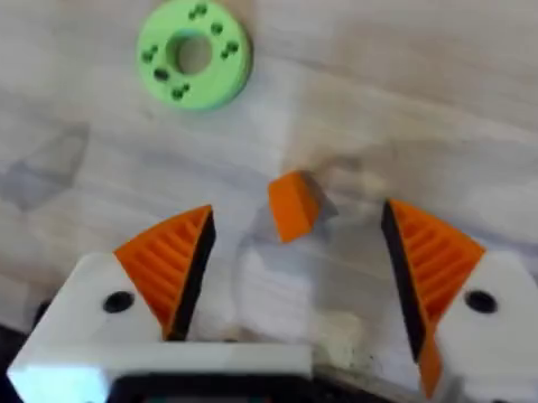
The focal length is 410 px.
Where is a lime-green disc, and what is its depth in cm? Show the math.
Position in the image: (184, 20)
Endpoints: (137, 54), (250, 54)
Size in pixels = 250 - 137 = 113 px
True size ~ 9.0 cm
Distance = focal length * true size / size in pixels = 410 * 9.0 / 113 = 32.7 cm
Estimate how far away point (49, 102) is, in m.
0.356
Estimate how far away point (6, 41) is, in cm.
35.8
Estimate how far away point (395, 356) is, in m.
0.338
